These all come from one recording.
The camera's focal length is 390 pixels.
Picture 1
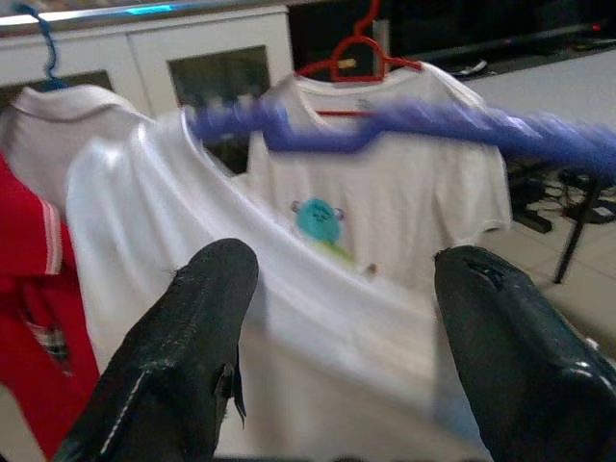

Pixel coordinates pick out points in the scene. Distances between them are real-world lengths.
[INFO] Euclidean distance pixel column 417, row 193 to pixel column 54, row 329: 53.1 cm
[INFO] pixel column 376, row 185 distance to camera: 63.6 cm
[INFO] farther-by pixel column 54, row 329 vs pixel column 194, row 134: 28.7 cm
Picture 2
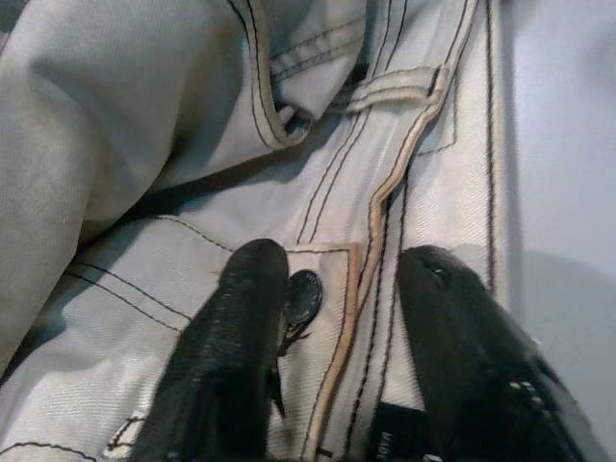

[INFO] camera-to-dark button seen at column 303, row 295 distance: 11.0 cm
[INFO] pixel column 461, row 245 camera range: 10.2 cm
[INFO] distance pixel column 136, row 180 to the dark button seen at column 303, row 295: 7.6 cm
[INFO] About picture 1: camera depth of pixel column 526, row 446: 6.3 cm
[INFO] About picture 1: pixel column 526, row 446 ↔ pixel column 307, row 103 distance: 57.6 cm
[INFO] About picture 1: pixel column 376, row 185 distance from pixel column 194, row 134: 50.3 cm
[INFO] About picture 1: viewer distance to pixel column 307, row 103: 59.0 cm
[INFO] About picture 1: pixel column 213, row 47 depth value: 89.2 cm
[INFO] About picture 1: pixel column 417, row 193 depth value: 62.7 cm
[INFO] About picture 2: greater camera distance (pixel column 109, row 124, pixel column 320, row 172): Pixel column 320, row 172
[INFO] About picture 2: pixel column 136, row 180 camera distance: 13.8 cm
